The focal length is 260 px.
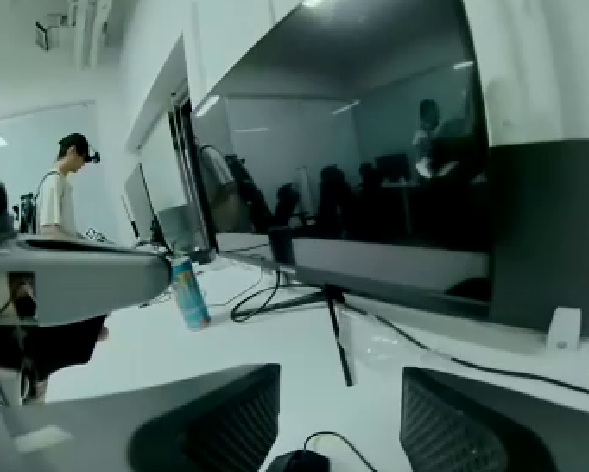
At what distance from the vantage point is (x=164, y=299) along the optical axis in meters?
0.74

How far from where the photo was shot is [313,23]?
0.810 feet

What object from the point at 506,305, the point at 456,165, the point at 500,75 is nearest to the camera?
the point at 456,165

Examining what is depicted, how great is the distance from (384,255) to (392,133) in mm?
126

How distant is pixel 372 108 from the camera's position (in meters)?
0.23

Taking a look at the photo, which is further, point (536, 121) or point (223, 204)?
point (223, 204)

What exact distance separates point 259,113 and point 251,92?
0.04m

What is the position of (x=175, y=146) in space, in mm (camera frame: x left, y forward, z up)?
(868, 1799, 638)

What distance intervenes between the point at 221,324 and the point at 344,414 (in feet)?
1.13

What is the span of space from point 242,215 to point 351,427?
394 millimetres

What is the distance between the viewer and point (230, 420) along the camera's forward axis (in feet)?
0.22

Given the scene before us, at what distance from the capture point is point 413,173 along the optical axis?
0.22 metres

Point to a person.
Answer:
(63, 191)

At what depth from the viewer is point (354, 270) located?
1.024ft

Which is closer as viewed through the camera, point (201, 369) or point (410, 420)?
point (410, 420)

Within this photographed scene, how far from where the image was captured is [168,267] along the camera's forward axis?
152mm

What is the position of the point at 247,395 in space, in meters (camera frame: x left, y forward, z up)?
(0.017, 0.078, -0.051)

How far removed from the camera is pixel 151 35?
4.370 feet
